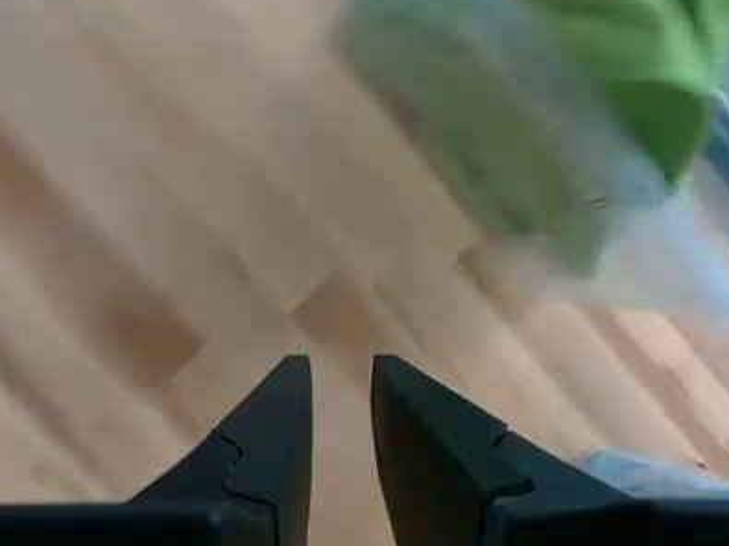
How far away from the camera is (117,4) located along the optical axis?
30.6cm

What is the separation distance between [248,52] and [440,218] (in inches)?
5.70

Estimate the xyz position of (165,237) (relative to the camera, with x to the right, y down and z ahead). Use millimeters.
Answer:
(-105, -19, 307)

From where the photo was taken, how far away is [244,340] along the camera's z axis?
317 mm

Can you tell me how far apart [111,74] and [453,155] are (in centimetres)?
18.9

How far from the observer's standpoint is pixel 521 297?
1.228 feet

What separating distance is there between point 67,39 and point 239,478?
31.1 centimetres

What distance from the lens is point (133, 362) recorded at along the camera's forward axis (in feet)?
0.974

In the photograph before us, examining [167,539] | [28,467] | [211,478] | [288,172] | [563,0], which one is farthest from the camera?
[288,172]

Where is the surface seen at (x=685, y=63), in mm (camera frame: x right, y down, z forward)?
(96, -63, 194)

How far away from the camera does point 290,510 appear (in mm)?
68

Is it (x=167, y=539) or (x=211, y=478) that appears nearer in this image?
(x=167, y=539)

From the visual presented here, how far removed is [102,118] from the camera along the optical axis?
300mm

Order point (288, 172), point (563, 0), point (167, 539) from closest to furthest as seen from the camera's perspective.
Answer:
point (167, 539)
point (563, 0)
point (288, 172)

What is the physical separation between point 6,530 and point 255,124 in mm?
313

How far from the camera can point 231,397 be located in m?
0.313

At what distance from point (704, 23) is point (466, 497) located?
0.757 feet

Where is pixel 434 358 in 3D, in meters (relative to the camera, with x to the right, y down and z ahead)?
(0.039, 0.050, 0.353)

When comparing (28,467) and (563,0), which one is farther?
(28,467)

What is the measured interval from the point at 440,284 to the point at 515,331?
0.056m

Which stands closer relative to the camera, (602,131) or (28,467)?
(602,131)

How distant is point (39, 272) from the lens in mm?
285

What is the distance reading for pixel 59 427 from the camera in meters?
0.283
